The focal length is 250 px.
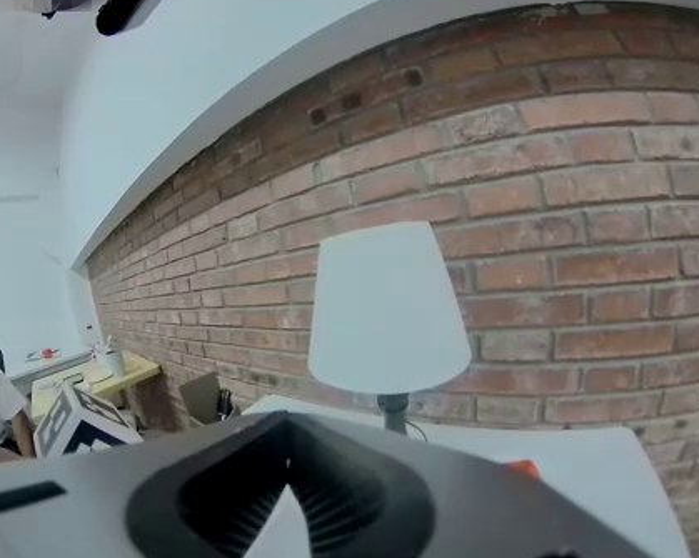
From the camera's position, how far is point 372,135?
425mm

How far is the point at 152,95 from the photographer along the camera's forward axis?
1.522 feet

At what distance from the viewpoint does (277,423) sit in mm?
92

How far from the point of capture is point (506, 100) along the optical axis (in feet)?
1.088

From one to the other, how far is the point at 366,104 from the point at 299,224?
26.4 cm

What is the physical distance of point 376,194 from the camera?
0.440 metres

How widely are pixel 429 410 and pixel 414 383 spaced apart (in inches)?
10.55

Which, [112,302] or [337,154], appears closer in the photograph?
[337,154]

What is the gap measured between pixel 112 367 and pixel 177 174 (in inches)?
33.71

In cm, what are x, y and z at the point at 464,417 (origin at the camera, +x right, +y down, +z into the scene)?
(21.9, 24.9, 42.1)

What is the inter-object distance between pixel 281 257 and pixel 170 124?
412 mm

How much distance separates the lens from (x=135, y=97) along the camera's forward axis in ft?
1.649

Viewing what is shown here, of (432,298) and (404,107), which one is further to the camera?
(404,107)

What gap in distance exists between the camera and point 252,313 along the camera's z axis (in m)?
0.603

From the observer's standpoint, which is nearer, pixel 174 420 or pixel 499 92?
pixel 499 92

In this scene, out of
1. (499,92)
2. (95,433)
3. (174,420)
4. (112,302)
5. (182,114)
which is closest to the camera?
(95,433)

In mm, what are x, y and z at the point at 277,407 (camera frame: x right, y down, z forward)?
(-168, 315, 554)

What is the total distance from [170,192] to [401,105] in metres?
0.737

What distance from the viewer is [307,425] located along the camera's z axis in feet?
0.304

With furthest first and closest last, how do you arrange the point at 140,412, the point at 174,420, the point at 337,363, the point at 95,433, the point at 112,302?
the point at 140,412, the point at 112,302, the point at 174,420, the point at 337,363, the point at 95,433

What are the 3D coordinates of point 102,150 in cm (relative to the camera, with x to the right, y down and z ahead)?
(-93.4, -53.4, 64.9)

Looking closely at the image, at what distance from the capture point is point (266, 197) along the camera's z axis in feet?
1.759

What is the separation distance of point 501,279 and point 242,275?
1.811 feet
